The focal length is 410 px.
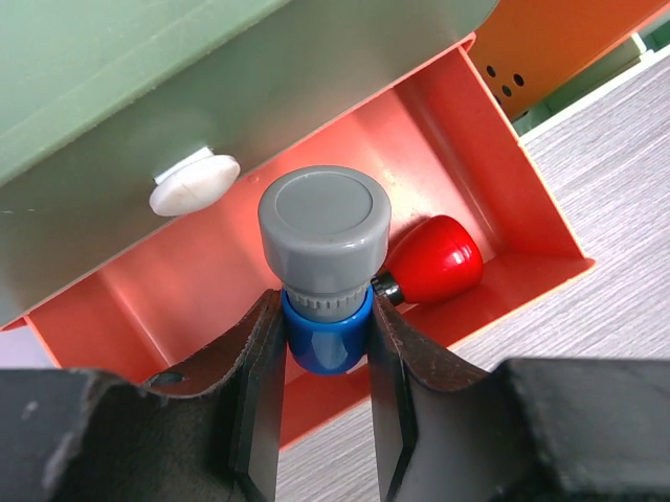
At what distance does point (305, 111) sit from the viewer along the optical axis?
105 millimetres

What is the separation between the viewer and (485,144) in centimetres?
16.2

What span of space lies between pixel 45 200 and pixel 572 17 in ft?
0.671

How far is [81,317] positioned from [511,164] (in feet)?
0.595

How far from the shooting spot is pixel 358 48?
0.087 meters

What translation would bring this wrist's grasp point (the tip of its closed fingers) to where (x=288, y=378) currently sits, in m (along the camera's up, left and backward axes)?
(-0.045, 0.021, -0.059)

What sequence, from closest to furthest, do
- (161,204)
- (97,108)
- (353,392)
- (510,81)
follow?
(97,108), (161,204), (353,392), (510,81)

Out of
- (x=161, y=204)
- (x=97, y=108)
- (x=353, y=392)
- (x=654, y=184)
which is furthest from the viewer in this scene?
(x=654, y=184)

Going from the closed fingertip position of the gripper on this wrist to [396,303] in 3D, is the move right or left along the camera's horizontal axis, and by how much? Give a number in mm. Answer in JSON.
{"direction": "right", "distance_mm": 29}

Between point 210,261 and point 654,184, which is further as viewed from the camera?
point 654,184

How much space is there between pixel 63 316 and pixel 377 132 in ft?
0.512

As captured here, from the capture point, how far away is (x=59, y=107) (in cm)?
5.8

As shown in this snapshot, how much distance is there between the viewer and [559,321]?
0.275 m

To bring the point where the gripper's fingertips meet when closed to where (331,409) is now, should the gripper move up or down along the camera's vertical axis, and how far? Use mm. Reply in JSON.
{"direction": "down", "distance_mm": 37}

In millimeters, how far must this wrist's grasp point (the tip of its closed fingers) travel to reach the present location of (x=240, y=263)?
71

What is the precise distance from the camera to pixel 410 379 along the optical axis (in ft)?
0.238

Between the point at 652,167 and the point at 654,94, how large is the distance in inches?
1.90

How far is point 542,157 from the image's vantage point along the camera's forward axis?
27.2 centimetres

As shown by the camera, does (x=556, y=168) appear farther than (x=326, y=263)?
Yes

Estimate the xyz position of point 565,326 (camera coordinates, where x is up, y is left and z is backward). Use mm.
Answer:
(-50, -155, -275)

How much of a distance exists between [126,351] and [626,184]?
12.38 inches

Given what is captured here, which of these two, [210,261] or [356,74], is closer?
[356,74]

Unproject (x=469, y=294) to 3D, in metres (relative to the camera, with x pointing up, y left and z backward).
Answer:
(-0.017, -0.056, -0.173)

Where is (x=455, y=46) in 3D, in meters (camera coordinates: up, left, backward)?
(0.065, -0.037, -0.127)

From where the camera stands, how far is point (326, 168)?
0.350ft

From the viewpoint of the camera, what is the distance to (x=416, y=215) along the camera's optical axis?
0.200 metres

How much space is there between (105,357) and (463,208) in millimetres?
173
